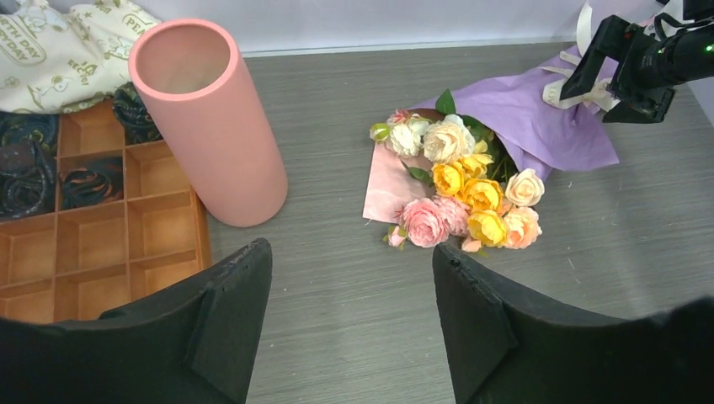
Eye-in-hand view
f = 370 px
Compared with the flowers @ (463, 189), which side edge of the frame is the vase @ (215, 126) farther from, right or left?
right

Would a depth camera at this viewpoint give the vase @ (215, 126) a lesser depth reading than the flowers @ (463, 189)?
yes

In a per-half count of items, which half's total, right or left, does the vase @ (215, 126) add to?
left

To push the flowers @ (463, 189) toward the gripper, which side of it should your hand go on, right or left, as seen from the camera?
right

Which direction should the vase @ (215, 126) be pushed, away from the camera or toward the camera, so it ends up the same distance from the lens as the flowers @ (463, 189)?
away from the camera

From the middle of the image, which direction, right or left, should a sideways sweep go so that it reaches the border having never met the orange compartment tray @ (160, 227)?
right

